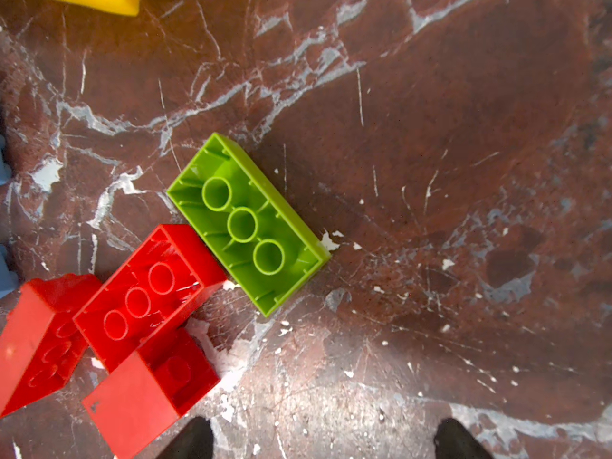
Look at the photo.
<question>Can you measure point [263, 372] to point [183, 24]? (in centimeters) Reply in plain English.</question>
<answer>Measured point to point, point [263, 372] and point [183, 24] are 15.8 cm apart.</answer>
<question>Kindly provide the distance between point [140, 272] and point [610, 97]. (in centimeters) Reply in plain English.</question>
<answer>In the real scene, point [140, 272] and point [610, 97] are separated by 19.8 cm, point to point.</answer>
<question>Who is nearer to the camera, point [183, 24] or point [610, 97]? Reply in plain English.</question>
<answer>Looking at point [183, 24] and point [610, 97], the camera sits closer to point [610, 97].</answer>
